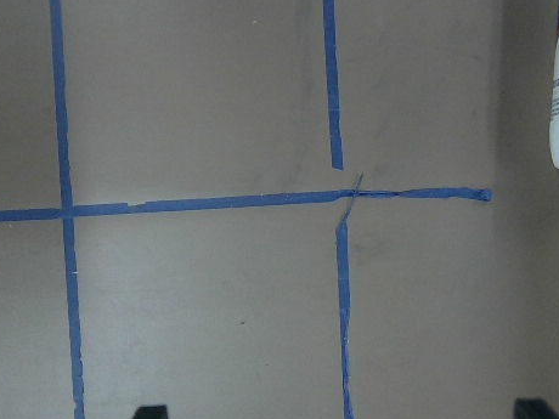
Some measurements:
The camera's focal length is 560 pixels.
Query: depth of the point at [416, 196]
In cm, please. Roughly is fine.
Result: 50 centimeters from the camera.
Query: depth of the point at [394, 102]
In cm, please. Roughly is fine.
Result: 50 centimeters from the camera.
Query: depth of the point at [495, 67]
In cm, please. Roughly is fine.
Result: 50 centimeters from the camera.
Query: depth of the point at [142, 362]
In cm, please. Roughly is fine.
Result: 51 centimeters from the camera.
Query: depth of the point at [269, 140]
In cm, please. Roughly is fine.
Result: 50 centimeters from the camera.
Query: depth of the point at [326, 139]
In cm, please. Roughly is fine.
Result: 50 centimeters from the camera.
